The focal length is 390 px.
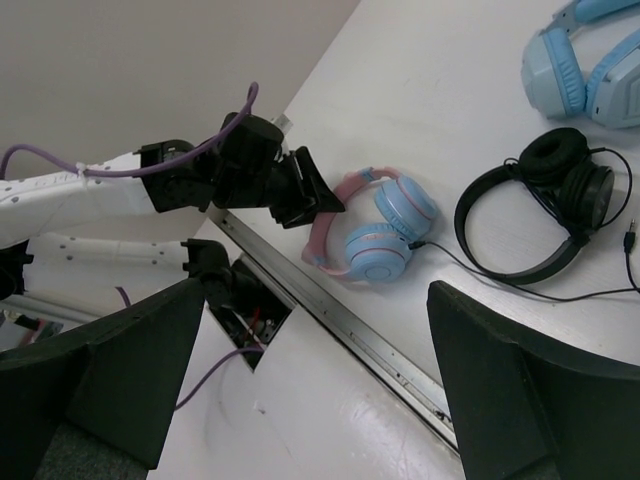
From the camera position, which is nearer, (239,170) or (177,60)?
(239,170)

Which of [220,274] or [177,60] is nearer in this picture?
[220,274]

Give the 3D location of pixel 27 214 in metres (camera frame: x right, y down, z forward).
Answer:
(-0.324, -0.024, 0.417)

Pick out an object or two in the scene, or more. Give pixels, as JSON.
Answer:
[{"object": "thin black cable", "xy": [471, 270]}]

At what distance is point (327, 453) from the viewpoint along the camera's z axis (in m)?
0.472

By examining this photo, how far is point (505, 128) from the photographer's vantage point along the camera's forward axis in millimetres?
519

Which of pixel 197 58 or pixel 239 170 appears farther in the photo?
pixel 197 58

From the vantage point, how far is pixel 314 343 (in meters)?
0.556

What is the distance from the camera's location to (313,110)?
0.824 metres

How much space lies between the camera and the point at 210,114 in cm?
80.1

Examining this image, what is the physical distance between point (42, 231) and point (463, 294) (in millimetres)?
481

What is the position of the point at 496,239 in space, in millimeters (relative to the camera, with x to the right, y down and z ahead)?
(197, 3, 459)

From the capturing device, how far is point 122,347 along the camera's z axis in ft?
0.299

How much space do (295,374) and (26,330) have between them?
1.068 m

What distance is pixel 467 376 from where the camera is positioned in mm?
106

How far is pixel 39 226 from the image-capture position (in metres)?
0.430

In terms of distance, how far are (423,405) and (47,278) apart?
475mm

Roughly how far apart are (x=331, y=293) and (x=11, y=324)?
3.521 feet
